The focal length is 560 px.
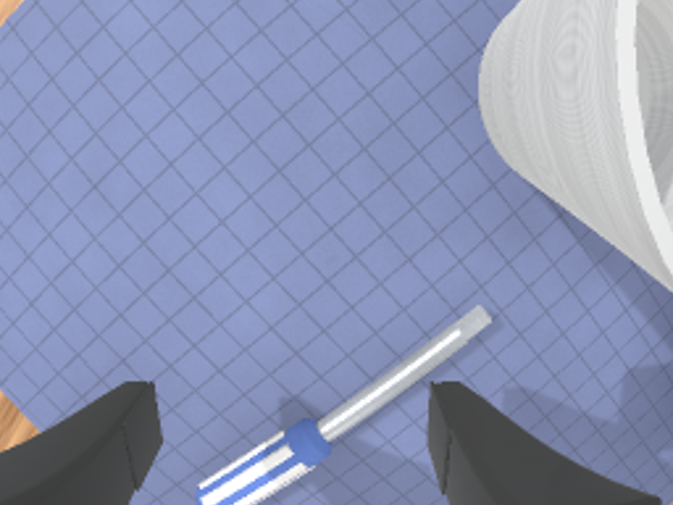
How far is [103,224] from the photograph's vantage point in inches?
6.35

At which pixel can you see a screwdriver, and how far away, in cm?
(316,437), 16.8 cm

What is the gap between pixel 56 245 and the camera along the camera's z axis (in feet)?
0.532

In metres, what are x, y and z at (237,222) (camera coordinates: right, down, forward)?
(-0.029, -0.009, 0.163)

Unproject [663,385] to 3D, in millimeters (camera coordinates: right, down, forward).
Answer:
(126, 54, 188)

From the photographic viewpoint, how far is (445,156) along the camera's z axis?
0.162 meters

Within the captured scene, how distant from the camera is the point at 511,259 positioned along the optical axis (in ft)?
0.561

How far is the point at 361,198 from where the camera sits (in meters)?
0.164

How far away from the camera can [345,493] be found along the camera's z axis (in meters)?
0.189

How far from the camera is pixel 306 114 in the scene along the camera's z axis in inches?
6.18

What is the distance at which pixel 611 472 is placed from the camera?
196 millimetres
